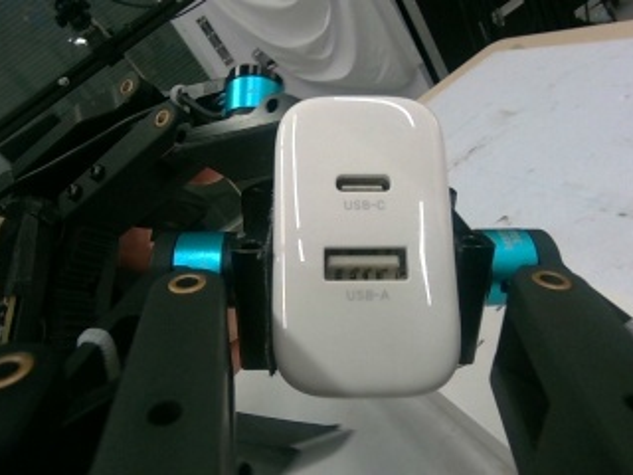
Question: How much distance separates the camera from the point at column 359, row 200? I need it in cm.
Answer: Close to 8.6 cm.

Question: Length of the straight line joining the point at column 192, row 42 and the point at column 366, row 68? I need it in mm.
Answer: Somewhere around 745 mm.

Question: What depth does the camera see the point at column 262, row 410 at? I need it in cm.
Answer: About 30.9 cm from the camera.

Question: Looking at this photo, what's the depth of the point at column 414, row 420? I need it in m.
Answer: I'd estimate 0.235 m.

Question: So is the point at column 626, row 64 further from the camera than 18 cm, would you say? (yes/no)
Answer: yes

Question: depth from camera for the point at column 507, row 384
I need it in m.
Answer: 0.078 m or so.

